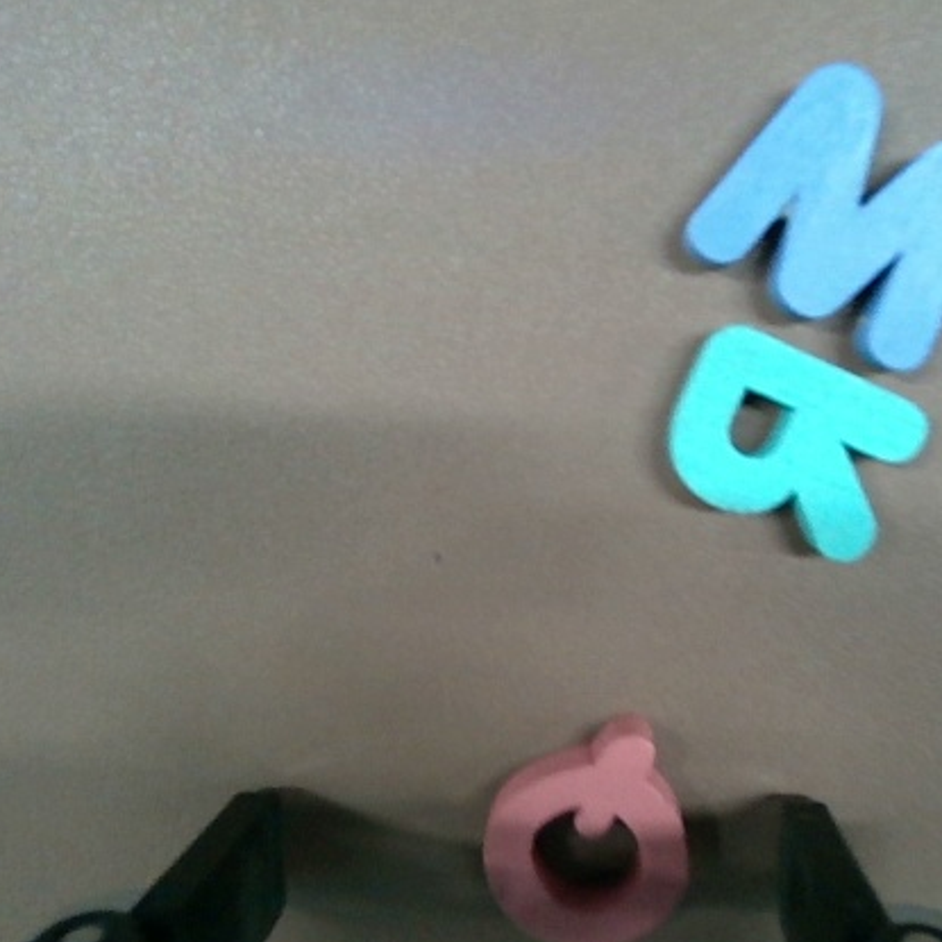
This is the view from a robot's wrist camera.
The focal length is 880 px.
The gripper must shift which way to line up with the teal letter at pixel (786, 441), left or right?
right
